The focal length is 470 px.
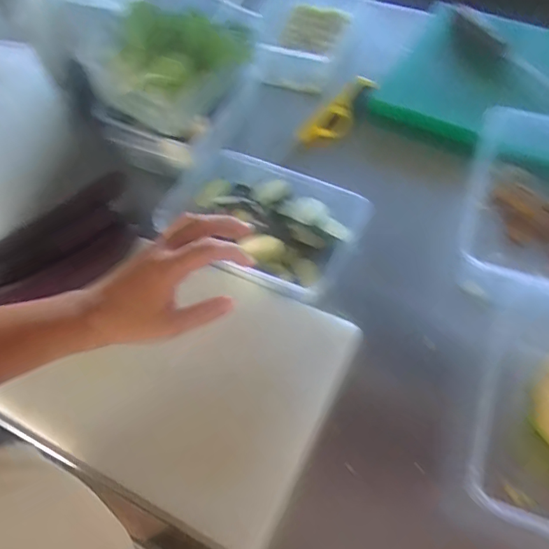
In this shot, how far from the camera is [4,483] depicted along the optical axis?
22.4cm

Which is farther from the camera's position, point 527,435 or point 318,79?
point 318,79

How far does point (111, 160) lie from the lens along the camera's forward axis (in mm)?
613

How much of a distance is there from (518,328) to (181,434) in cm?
36.4

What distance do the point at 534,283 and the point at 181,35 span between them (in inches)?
18.60

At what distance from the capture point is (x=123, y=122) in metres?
0.585

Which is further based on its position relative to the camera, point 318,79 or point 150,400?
point 318,79

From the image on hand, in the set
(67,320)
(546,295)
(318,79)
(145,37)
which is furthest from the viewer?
(318,79)

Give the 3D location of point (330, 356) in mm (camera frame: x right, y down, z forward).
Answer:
(61, 89, 510)

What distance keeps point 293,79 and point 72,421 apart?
0.573 metres

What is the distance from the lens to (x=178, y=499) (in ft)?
1.577

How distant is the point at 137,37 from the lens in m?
0.536

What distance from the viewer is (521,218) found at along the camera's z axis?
59.2cm

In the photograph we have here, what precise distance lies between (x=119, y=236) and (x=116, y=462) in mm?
258

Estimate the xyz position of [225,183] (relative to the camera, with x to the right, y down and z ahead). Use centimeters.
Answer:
(-6.4, -11.8, 60.7)

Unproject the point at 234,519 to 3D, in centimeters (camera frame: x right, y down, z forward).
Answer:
(-4.1, 25.2, 48.2)

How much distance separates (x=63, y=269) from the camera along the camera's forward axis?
1.804 ft

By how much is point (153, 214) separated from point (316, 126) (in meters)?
0.278

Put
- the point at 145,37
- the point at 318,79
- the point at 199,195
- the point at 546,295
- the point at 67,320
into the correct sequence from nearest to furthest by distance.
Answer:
the point at 67,320 < the point at 546,295 < the point at 145,37 < the point at 199,195 < the point at 318,79

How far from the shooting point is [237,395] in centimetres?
50.0

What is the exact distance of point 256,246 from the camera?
1.827 feet

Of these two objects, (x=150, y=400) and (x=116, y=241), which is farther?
(x=116, y=241)

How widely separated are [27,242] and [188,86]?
10.54 inches
